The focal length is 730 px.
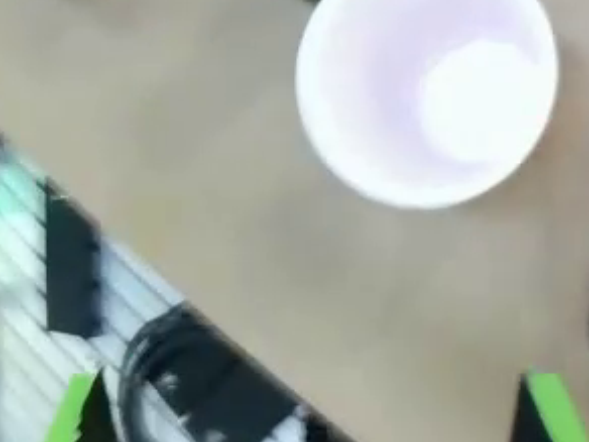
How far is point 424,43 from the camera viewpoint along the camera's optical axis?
0.344 m

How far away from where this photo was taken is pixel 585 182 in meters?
0.334

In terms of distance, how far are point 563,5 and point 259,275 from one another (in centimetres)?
22.1

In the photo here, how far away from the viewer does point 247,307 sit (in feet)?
1.378

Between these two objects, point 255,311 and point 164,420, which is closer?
point 255,311

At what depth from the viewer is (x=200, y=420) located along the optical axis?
1.958 feet

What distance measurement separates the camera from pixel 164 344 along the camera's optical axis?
2.006 ft

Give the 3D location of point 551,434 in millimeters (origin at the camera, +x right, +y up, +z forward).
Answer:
(41, -35, 110)

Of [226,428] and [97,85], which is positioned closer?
[97,85]

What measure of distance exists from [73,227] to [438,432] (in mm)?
406

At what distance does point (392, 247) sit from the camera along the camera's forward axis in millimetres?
379

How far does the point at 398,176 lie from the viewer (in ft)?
1.014

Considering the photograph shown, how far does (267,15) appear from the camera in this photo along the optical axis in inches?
15.89

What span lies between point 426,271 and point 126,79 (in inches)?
8.81

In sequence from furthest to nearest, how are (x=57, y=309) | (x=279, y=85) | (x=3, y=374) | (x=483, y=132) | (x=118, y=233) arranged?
(x=3, y=374), (x=57, y=309), (x=118, y=233), (x=279, y=85), (x=483, y=132)

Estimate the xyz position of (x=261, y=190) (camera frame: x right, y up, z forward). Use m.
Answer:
(-0.019, 0.017, 0.412)

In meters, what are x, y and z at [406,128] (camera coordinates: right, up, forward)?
(0.055, 0.046, 0.356)

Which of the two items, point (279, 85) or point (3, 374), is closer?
point (279, 85)

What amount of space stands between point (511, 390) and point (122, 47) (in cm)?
31.1

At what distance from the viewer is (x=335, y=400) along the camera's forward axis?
1.305 feet

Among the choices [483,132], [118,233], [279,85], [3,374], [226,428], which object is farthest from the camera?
[3,374]

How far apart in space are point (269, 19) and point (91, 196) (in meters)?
0.167

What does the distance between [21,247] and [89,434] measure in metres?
0.624
